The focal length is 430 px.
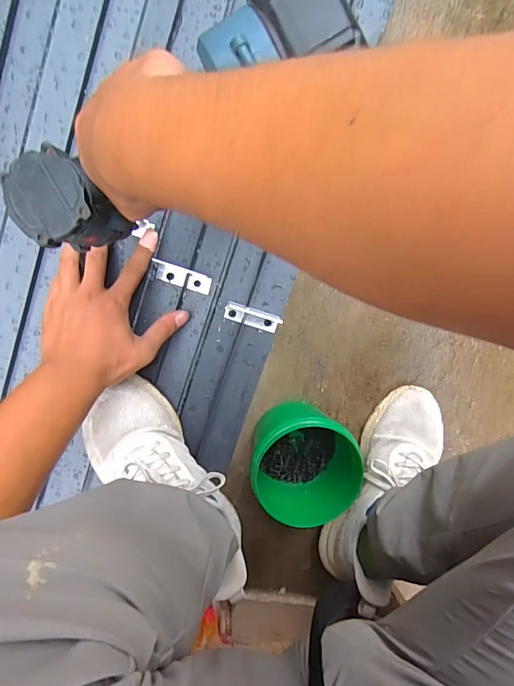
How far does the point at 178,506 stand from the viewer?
0.37 metres

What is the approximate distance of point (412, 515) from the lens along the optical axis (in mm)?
464

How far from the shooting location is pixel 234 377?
530mm

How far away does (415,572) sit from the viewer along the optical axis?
448 mm

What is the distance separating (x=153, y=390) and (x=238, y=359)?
10.8cm

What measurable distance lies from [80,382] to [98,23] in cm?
36.2

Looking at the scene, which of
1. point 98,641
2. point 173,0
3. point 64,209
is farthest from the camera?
point 173,0

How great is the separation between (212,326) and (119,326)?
0.398 feet

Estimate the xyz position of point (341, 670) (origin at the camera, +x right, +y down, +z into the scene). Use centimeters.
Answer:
(6.2, 23.8, 31.3)

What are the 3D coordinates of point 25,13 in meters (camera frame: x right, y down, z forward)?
(-0.231, -0.327, 0.427)

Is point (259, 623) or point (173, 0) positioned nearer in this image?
point (173, 0)

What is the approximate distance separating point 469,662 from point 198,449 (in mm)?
341

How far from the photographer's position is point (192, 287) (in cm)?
48.6

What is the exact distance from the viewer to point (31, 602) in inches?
5.10

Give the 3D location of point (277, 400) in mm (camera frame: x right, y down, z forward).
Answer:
(28, 79, 587)

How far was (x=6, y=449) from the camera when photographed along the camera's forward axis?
0.31m

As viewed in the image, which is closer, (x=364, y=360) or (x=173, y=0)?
(x=173, y=0)

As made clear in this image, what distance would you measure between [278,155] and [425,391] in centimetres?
49.7

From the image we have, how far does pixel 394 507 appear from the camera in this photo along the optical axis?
479 mm

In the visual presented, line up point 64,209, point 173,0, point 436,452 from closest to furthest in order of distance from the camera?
point 64,209
point 173,0
point 436,452

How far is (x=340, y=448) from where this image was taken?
1.878 feet

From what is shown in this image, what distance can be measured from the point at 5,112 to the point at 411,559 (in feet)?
2.06

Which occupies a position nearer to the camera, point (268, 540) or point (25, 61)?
point (25, 61)
